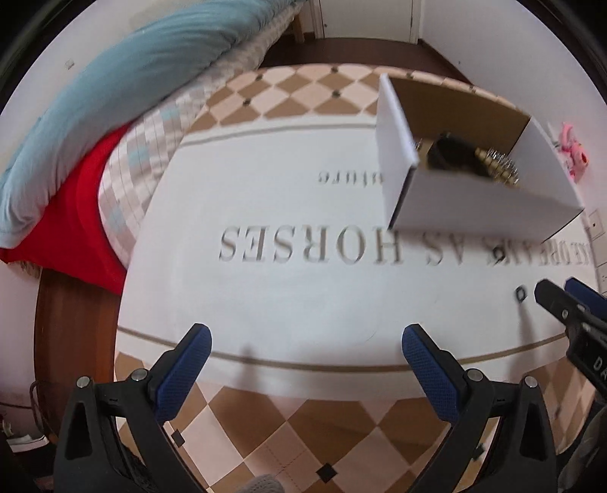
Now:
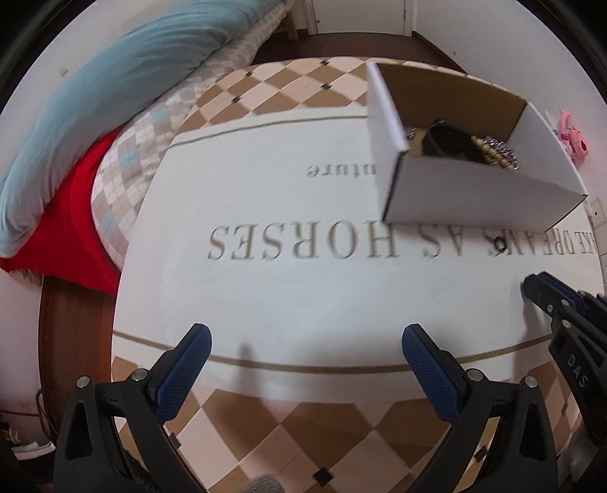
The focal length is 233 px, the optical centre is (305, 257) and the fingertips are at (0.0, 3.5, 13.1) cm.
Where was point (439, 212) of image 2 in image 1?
[443, 222]
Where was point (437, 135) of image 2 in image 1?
[443, 147]
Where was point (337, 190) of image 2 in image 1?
[346, 197]
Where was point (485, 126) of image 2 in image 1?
[488, 139]
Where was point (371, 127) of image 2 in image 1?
[380, 137]
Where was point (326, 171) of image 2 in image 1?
[336, 178]
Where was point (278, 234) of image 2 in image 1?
[289, 237]
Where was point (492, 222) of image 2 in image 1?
[493, 232]
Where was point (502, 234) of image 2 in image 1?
[501, 243]
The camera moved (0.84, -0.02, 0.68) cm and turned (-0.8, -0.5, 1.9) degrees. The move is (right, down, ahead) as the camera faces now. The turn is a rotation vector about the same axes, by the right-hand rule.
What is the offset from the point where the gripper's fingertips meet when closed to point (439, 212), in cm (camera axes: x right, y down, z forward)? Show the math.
In image 1: (443, 222)
Lens distortion: too large to triangulate
Estimated depth ~ 13.7 cm
Right of the camera ~ 9.1 cm
Down from the camera ~ -3.1 cm
Offset = (right, down, depth) - fingertips = (9.1, -3.1, 13.7) - (0.0, 3.5, 13.1) = (9.1, -6.6, 0.6) cm
Between the fingers? no
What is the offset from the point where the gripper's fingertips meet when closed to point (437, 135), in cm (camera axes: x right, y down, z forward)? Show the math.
In image 1: (443, 147)
Lens distortion: too large to triangulate
Estimated depth ~ 15.9 cm
Right of the camera ~ 11.6 cm
Down from the camera ~ -10.7 cm
Offset = (right, down, depth) - fingertips = (11.6, -10.7, 15.9) - (0.0, 3.5, 13.1) = (11.6, -14.2, 2.8) cm
Between the fingers? no
